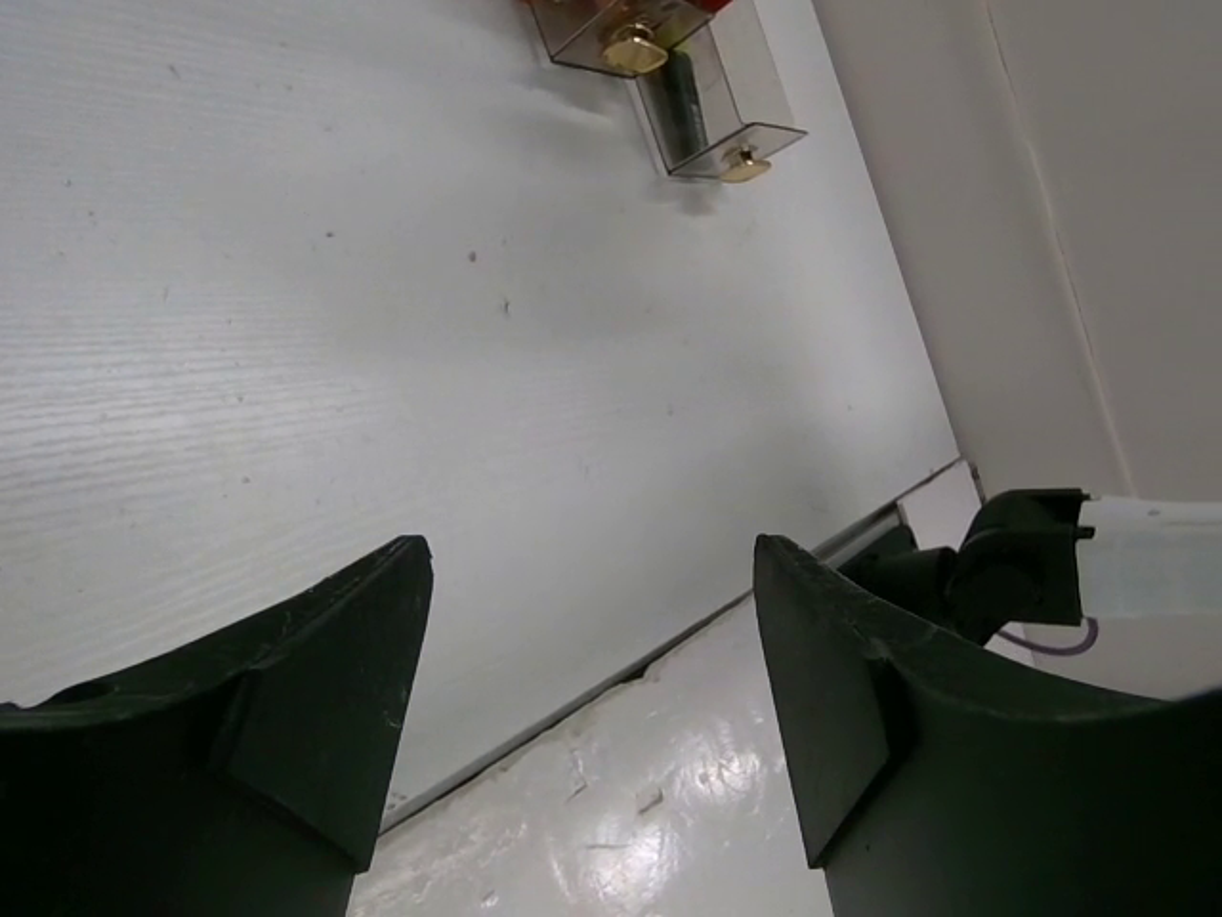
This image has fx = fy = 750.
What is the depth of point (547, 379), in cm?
36.4
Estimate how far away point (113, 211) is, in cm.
23.9
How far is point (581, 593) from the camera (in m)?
0.349
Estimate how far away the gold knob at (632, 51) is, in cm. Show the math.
Actual size ≈ 2.7 cm
Opposite edges: (613, 66), (653, 37)
Size in pixels = √((653 − 613)² + (66 − 37)²) = 49 px
Depth = focal length × actual size ÷ size in pixels = 750 × 2.7 ÷ 49 = 41.3 cm
